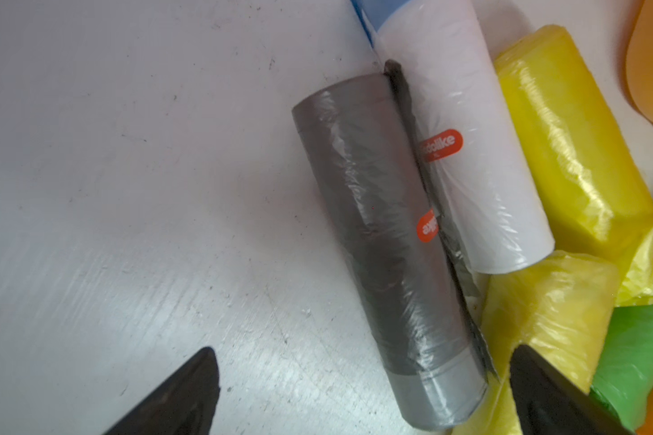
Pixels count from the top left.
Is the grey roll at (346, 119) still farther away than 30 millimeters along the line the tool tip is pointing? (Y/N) Y
